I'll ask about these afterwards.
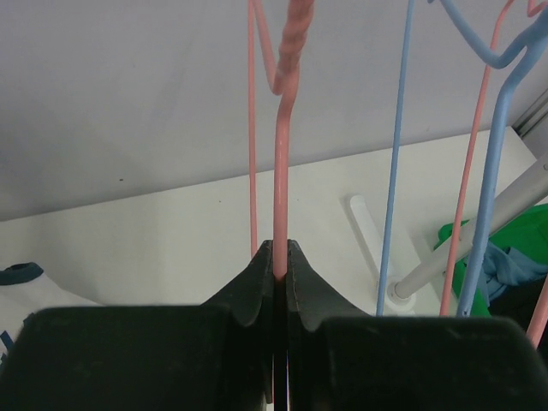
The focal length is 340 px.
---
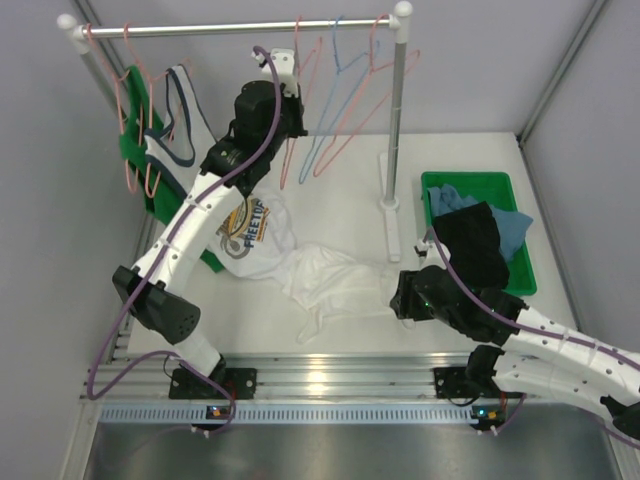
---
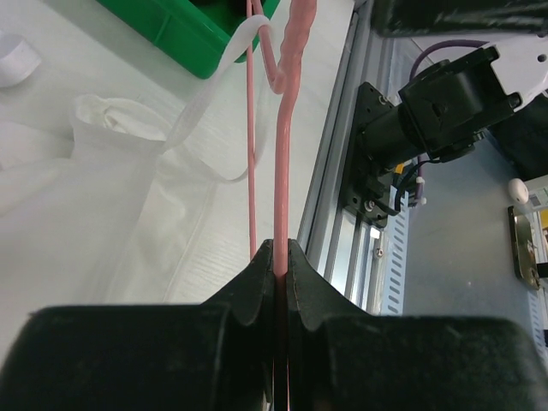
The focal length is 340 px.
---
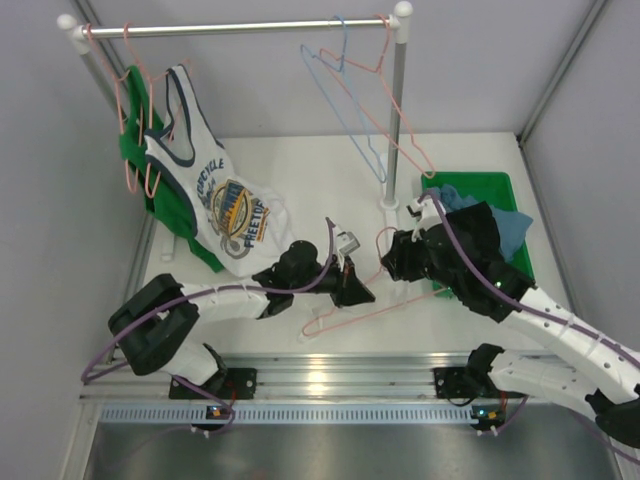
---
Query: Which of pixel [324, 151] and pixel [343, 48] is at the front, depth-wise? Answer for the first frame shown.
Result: Pixel [343, 48]
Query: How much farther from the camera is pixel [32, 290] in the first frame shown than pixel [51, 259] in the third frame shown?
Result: 0.168 meters
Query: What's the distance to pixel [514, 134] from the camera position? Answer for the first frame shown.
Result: 0.734 meters
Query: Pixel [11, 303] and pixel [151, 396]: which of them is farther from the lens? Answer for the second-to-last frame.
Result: Pixel [11, 303]
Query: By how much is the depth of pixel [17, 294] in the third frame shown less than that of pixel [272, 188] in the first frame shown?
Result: 0.446 meters
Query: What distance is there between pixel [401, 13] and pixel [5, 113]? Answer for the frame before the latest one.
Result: 0.237 meters
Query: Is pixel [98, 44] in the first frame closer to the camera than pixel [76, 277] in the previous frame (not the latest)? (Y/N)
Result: N
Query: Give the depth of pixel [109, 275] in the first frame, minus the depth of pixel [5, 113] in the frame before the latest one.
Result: 0.328 meters
